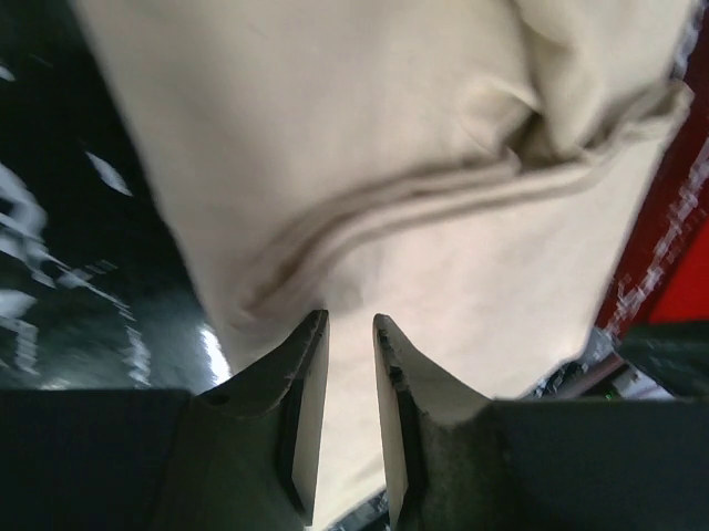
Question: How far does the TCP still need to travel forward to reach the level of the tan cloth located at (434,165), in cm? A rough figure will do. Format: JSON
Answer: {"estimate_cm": 5}

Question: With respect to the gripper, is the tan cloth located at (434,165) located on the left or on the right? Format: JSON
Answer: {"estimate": "right"}

